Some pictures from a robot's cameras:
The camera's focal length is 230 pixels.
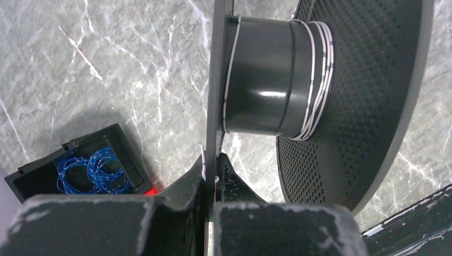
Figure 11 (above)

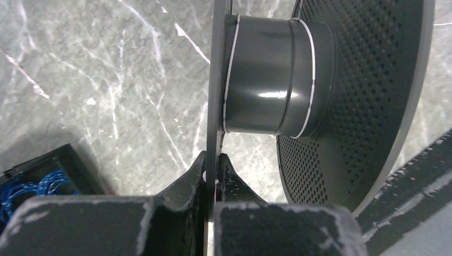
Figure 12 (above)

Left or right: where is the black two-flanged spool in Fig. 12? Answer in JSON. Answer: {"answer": "right"}
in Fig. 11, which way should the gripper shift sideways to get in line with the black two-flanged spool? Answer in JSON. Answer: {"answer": "right"}
